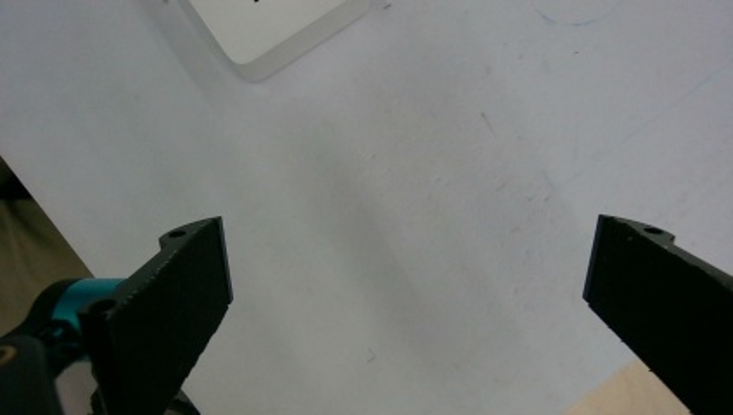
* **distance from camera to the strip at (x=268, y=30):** 184 millimeters
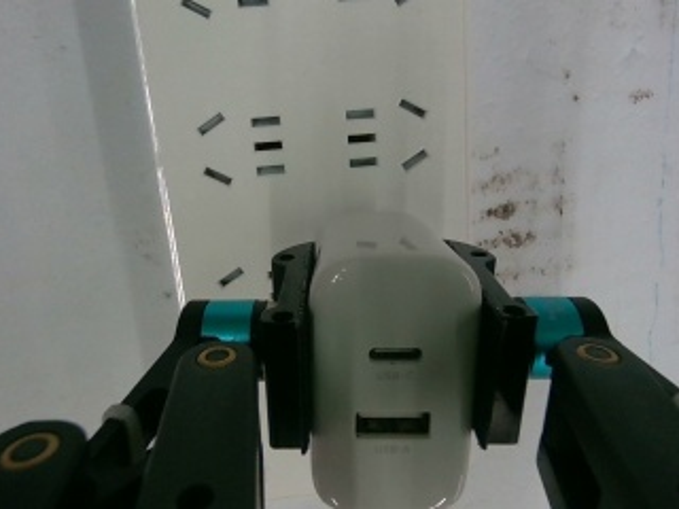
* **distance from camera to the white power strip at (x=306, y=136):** 122 millimeters
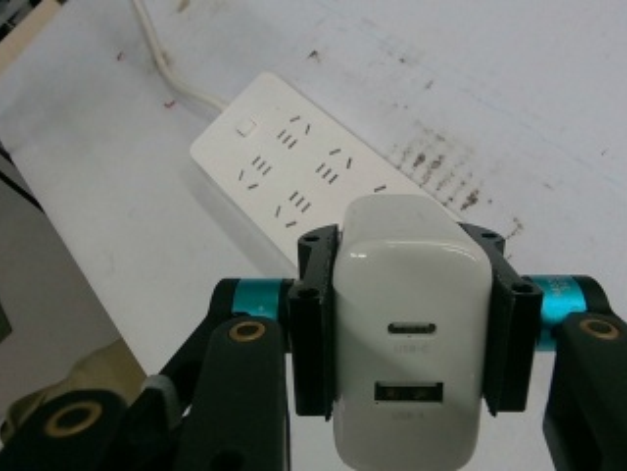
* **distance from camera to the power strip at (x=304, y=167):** 281 millimeters
